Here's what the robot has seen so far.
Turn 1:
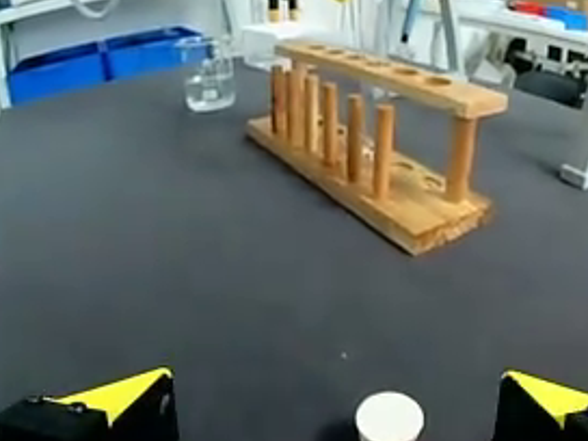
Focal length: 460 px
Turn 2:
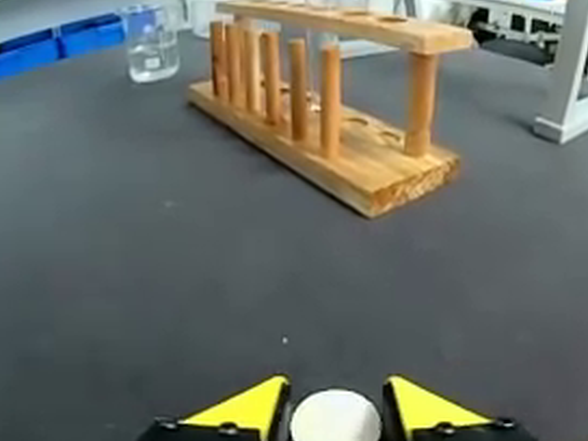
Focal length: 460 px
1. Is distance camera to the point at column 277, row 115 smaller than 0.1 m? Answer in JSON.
{"answer": false}
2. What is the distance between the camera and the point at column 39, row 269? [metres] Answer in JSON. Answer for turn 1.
{"answer_m": 0.257}
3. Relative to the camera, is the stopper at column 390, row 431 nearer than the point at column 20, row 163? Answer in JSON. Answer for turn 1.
{"answer": true}
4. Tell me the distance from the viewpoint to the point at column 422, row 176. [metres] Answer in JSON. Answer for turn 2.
{"answer_m": 0.229}
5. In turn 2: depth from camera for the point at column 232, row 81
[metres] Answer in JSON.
{"answer_m": 0.325}
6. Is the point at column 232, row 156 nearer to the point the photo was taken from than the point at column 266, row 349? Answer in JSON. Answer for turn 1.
{"answer": false}
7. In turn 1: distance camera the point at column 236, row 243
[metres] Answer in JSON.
{"answer_m": 0.273}
